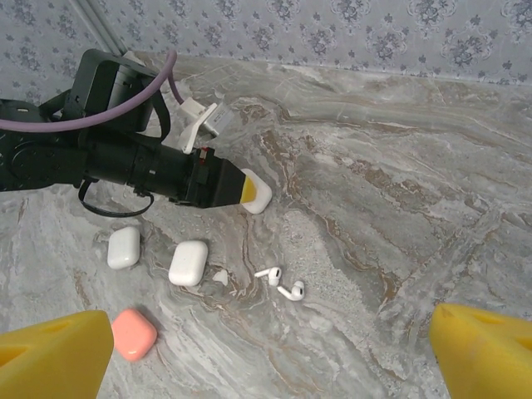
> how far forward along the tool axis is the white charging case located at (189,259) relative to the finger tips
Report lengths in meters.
~0.265 meters
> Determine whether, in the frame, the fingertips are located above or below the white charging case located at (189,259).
Below
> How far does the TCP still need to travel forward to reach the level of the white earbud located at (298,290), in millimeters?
~214 millimeters
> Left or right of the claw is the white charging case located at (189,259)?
Left
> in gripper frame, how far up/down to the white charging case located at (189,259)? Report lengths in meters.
Down 0.175 meters
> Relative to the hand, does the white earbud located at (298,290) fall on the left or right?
Right
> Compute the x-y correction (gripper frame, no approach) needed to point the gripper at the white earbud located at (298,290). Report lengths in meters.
Right 0.032 meters, down 0.179 meters
